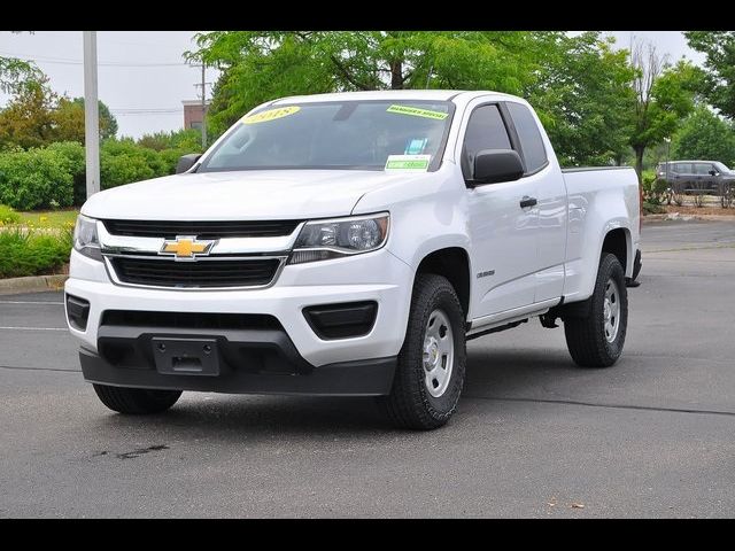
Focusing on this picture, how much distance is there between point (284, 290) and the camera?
273 inches

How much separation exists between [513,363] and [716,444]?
3.48m

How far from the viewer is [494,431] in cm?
758

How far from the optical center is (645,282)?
18.1 m

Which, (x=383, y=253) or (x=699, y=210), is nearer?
(x=383, y=253)

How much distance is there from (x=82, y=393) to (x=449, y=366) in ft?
8.81

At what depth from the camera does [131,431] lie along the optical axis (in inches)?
303

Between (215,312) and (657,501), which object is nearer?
(657,501)

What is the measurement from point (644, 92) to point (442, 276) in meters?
43.1

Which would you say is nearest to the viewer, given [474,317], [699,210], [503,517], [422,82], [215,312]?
[503,517]

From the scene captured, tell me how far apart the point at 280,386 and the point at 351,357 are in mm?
404

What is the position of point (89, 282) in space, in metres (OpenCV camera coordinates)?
(-1.54, 0.04, 7.46)

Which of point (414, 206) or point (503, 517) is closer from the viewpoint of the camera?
point (503, 517)

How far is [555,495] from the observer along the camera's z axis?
5.97 metres

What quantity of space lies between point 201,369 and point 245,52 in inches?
817

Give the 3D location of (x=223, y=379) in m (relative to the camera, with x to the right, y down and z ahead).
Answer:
(-0.76, 0.55, 7.12)

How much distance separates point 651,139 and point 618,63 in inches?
120

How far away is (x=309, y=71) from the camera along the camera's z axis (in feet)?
87.9

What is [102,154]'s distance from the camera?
44906 millimetres

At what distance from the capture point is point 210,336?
22.8 feet

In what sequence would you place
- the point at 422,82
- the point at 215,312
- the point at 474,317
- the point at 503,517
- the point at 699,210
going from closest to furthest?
the point at 503,517 → the point at 215,312 → the point at 474,317 → the point at 422,82 → the point at 699,210

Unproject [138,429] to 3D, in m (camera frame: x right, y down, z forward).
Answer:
(-1.31, 0.88, 7.72)

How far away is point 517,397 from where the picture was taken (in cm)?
878
